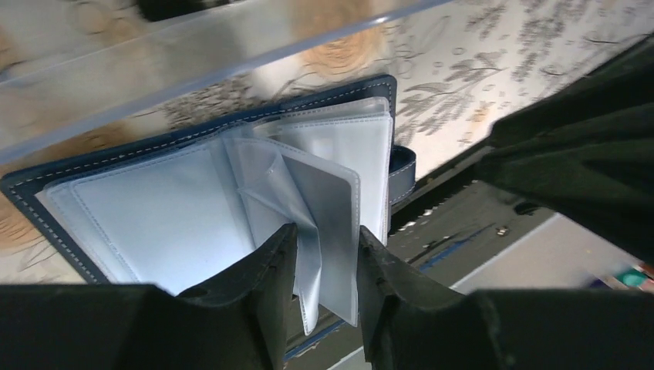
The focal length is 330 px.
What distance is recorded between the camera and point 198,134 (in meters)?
0.135

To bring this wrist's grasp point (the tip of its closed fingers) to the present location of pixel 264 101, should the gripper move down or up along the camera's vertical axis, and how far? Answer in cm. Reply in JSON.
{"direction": "up", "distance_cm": 5.5}

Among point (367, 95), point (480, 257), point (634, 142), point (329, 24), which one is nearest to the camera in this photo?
point (634, 142)

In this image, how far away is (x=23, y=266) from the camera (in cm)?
13.5

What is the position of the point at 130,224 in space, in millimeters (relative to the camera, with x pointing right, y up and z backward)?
(-87, -16, -144)

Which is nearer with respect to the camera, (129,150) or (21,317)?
(21,317)

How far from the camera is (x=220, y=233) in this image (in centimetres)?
16.6

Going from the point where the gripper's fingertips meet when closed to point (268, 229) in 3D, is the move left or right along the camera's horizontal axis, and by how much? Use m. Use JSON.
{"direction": "left", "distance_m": 0.027}

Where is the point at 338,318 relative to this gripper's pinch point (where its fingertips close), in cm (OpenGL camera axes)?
(1.0, -8.5, -11.4)

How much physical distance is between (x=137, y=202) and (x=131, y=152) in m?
0.024

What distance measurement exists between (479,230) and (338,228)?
7.52 inches

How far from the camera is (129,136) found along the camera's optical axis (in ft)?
0.408

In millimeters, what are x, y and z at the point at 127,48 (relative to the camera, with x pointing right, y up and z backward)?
(-67, 46, -109)

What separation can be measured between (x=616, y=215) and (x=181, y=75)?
15.5cm

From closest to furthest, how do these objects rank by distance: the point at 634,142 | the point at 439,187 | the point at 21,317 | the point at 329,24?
1. the point at 21,317
2. the point at 634,142
3. the point at 329,24
4. the point at 439,187

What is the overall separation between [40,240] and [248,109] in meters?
0.099

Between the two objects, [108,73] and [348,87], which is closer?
[108,73]

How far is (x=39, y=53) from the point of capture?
0.100 m

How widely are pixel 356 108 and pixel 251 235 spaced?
0.277 ft

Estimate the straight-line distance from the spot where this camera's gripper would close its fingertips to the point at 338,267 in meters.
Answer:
0.018

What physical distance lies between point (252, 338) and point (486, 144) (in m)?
0.205

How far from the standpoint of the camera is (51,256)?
138 millimetres

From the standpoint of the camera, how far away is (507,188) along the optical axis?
11.9cm

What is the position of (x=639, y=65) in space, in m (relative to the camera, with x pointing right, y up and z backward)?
(0.091, 0.036, -0.096)

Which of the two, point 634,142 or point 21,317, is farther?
point 634,142

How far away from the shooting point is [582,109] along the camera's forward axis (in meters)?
0.109

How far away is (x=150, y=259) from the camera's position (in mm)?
157
